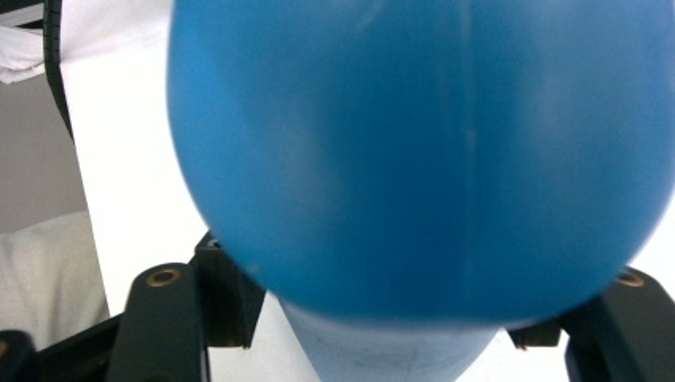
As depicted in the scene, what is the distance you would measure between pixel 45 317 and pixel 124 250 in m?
0.211

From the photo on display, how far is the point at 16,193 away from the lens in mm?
1030

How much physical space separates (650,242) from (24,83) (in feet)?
6.090

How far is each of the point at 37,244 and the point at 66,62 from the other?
0.618 ft

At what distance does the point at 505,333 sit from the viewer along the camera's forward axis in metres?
0.165

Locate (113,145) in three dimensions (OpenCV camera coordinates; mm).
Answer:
(-165, -33, 255)

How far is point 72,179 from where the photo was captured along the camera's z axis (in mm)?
1046

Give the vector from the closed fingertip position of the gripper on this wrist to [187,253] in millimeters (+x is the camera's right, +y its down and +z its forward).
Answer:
(-96, 30, 88)

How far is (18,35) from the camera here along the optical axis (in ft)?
4.306

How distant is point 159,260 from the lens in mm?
199

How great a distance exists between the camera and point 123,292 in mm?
191

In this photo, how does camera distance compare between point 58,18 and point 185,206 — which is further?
point 58,18

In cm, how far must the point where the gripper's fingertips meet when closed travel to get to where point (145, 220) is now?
16.5

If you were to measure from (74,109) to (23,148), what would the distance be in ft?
3.888

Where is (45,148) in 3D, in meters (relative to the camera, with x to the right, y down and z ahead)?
(-0.958, -0.137, 1.128)

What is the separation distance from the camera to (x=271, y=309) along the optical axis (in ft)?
0.586

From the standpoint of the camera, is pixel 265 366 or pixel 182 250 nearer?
pixel 265 366

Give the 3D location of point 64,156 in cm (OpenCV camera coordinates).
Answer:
(-87.6, -10.9, 110.3)

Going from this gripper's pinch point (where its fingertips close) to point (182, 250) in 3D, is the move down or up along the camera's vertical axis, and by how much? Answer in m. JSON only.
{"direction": "down", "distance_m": 0.029}

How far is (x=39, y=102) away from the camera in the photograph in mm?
1267

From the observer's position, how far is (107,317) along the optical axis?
1.165ft

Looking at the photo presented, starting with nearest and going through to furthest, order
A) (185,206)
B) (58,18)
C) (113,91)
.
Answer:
(185,206) → (113,91) → (58,18)

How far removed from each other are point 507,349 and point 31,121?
159.3 centimetres

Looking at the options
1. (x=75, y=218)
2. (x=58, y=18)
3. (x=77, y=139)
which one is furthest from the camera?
(x=75, y=218)

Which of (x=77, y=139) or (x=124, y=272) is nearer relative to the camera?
(x=124, y=272)

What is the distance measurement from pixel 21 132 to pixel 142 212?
1375 mm
